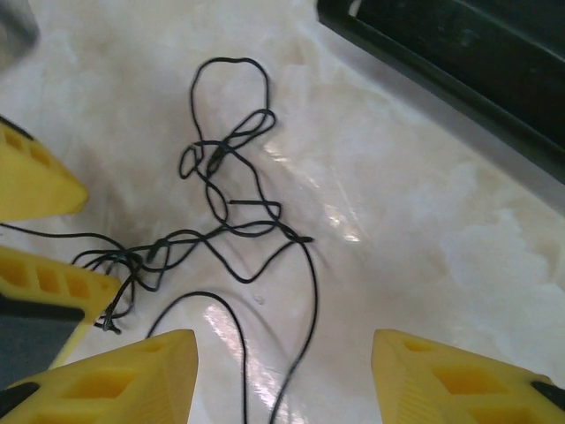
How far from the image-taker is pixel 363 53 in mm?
148

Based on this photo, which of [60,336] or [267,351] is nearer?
[60,336]

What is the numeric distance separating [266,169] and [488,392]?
0.114 m

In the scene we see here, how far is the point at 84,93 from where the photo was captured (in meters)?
0.190

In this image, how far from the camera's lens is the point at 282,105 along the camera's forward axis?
0.511ft

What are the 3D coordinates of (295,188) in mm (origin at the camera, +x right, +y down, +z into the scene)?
(5, -12, 150)

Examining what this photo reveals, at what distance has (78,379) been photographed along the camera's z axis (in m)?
0.066

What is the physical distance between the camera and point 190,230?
162 mm

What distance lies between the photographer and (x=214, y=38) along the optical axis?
6.68 inches

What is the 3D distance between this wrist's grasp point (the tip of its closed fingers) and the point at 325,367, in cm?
5.6

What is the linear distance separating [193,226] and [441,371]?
12.1cm

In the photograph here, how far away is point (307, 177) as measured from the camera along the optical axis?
0.149 metres

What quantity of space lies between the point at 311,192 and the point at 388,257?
0.136ft

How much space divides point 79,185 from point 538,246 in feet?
0.658

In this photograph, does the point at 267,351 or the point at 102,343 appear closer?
the point at 267,351

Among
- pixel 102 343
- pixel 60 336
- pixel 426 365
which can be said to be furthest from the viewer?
pixel 102 343

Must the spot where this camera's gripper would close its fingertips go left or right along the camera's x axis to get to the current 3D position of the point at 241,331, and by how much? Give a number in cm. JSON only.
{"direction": "left", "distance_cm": 1.9}

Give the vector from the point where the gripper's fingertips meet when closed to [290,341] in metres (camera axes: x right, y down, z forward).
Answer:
(0.002, 0.017, 0.051)

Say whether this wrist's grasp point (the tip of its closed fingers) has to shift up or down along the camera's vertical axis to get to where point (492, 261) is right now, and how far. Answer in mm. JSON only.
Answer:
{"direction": "up", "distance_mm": 19}

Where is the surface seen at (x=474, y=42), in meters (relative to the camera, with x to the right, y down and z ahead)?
(0.055, -0.050, 0.099)

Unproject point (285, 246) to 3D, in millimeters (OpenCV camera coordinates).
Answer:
(1, 13, 149)

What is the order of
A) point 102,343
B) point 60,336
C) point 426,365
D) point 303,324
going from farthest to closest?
point 102,343 > point 303,324 > point 60,336 > point 426,365

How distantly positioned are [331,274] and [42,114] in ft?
0.610

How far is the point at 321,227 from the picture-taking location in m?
0.146

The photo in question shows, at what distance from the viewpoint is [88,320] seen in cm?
11.6

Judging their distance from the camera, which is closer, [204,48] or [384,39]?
[384,39]

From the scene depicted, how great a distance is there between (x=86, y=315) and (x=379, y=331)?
0.313 ft
